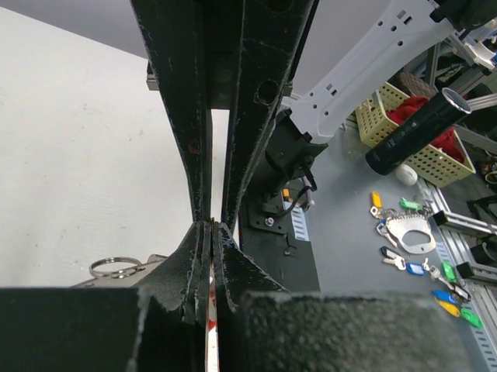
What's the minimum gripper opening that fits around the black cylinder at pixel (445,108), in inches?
Somewhere near 2.6 inches.
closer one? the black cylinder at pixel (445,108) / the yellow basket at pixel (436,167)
That would be the black cylinder.
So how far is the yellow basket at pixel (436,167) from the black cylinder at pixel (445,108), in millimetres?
About 224 millimetres.
